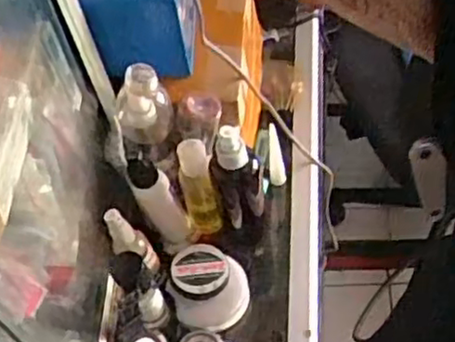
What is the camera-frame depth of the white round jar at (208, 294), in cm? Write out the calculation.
Edge pixels: (208, 244), (208, 331)
Physical size parallel to the image plane ≈ 8.9 cm
Size in pixels = 331 - 244 = 87 px
Focal length ≈ 680 px
Depth = focal length * physical size / size in pixels = 680 * 8.9 / 87 = 69.6 cm
